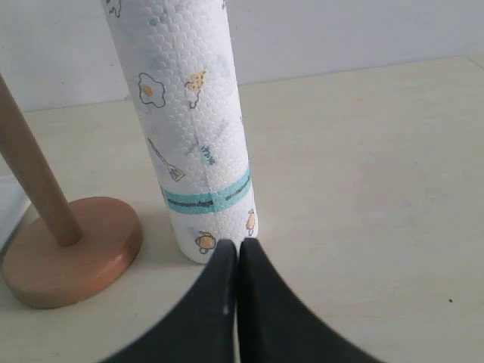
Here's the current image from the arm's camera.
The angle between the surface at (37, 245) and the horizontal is 3°.
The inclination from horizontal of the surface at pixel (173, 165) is 90°.
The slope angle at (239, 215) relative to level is 90°.
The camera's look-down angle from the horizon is 36°.
